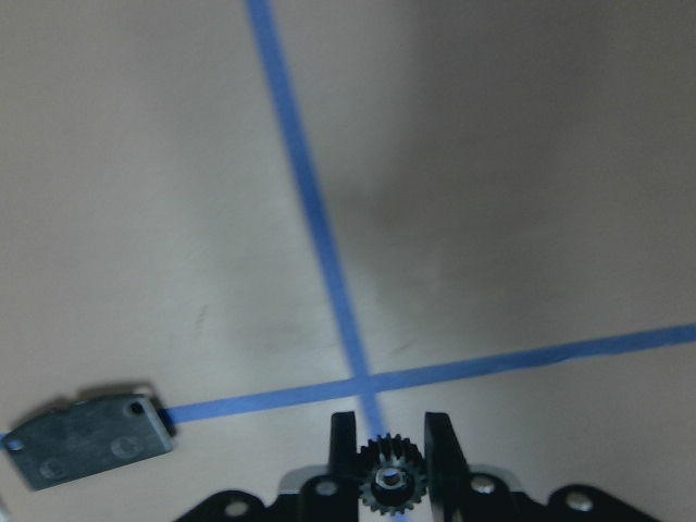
Find the real distance, not the image one, between the spot at (122, 257) and the spot at (611, 219).

230 mm

Find the real distance, not the image one, between the spot at (201, 285) and the spot at (550, 305).

169 mm

Find the real distance, not the image one, between the spot at (442, 47) and the spot at (497, 307).

120 mm

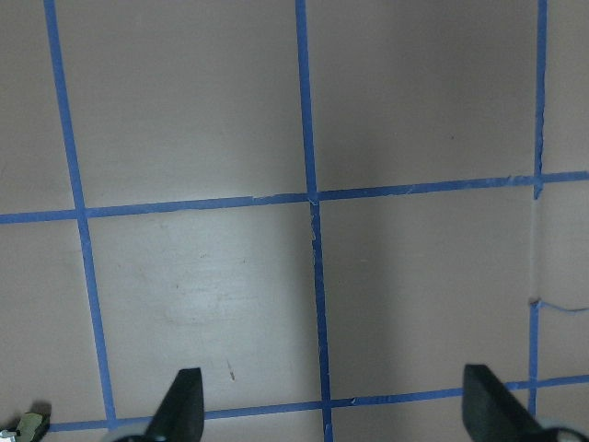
Find the real distance, not the image one, between the spot at (572, 273) and the spot at (541, 309).

53 mm

Find the real distance, not the image one, between the spot at (311, 144) and the spot at (250, 211).

94 mm

Find the real distance, not the image one, between the spot at (481, 198) and the spot at (409, 122).

113 mm

